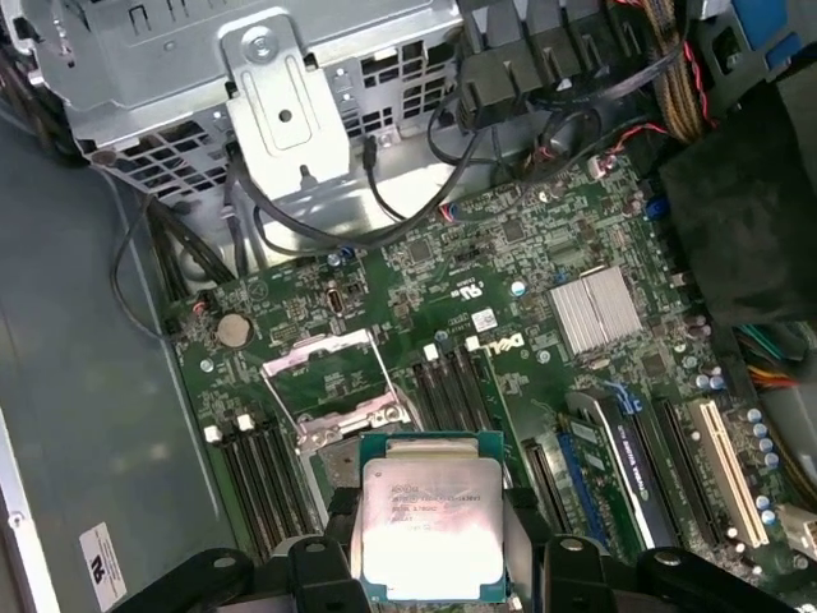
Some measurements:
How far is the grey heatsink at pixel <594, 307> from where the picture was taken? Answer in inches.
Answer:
11.8 inches
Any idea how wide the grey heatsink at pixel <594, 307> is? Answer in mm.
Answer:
45 millimetres
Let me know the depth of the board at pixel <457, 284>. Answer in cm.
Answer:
31.0 centimetres
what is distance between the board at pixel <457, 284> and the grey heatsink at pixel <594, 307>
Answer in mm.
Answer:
82 millimetres
